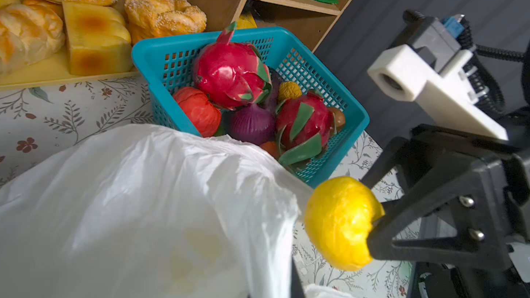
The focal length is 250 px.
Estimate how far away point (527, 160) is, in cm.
13.3
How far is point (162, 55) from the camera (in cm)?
31.5
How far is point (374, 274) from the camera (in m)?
0.397
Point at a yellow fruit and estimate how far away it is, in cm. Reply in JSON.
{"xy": [343, 209], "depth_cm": 15.8}
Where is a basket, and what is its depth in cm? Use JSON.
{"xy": [163, 57], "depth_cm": 31.8}
